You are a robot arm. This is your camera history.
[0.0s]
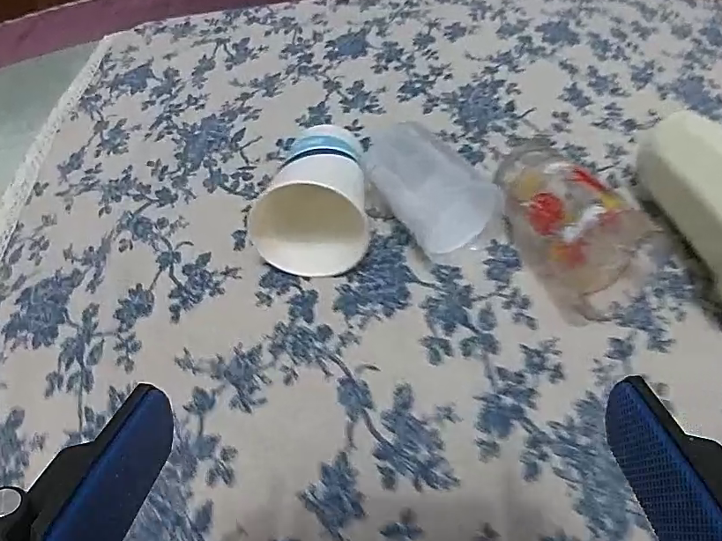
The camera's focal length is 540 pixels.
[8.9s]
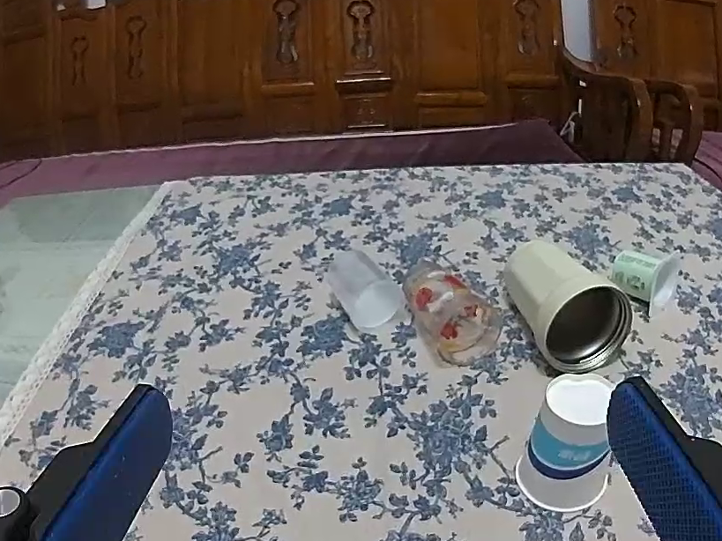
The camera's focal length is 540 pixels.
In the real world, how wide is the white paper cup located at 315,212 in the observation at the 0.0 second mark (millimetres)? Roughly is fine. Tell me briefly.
Roughly 65 mm.

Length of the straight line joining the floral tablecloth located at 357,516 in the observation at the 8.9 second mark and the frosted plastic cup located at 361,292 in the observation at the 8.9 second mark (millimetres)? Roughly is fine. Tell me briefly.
They're about 236 mm apart.

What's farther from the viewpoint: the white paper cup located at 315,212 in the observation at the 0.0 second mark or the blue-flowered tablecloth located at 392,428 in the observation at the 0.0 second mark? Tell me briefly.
That would be the white paper cup.

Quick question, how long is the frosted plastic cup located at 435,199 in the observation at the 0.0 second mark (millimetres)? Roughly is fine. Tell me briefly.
96 mm.

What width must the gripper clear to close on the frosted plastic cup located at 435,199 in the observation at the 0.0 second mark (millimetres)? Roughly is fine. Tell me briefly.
About 55 mm.

